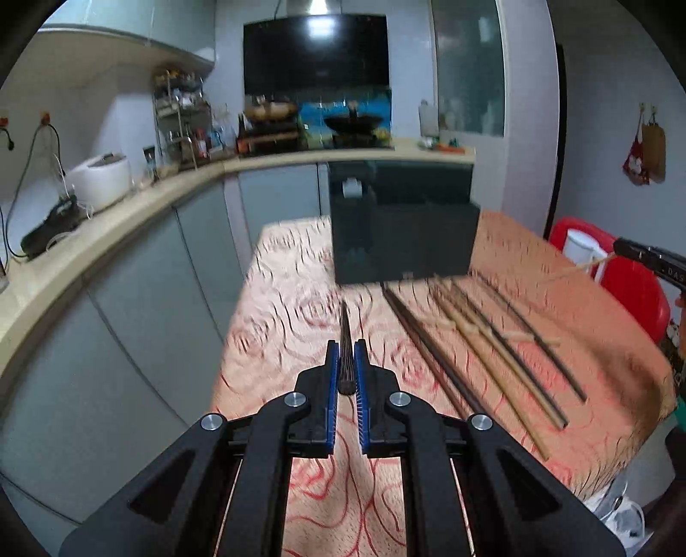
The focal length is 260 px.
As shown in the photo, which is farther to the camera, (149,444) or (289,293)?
(149,444)

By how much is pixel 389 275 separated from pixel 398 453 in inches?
12.70

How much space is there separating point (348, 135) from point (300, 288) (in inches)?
45.60

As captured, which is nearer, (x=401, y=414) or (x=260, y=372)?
(x=401, y=414)

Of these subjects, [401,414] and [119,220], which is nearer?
[401,414]

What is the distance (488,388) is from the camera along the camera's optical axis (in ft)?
0.717

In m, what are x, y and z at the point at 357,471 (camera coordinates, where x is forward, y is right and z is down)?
(0.166, 0.012, 0.143)

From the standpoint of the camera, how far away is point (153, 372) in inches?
20.85

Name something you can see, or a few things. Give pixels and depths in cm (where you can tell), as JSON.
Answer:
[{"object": "dark chopstick", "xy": [346, 343]}, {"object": "table", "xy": [291, 300], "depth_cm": 35.4}, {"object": "black holder", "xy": [403, 232], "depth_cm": 33.4}]

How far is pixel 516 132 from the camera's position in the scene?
2.457ft

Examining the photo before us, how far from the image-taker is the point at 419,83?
1277 mm

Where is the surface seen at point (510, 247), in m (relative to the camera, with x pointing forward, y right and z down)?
(0.470, 0.352, -0.077)

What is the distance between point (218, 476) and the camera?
0.154 ft

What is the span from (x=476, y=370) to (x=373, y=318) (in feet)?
0.452

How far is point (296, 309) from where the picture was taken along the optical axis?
33.7cm

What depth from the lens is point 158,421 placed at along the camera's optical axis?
50.0cm

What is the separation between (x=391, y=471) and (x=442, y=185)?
35.3cm

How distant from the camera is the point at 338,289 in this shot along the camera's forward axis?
1.218 feet
